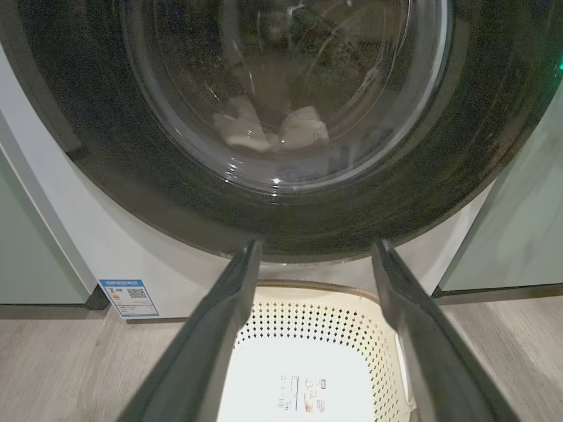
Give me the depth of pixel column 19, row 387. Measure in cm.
54 centimeters

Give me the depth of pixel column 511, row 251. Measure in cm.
48 centimeters

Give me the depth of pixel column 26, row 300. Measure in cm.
55 centimeters

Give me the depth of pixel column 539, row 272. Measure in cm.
52 centimeters

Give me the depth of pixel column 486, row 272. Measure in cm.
51 centimeters

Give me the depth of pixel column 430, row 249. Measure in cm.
47 centimeters

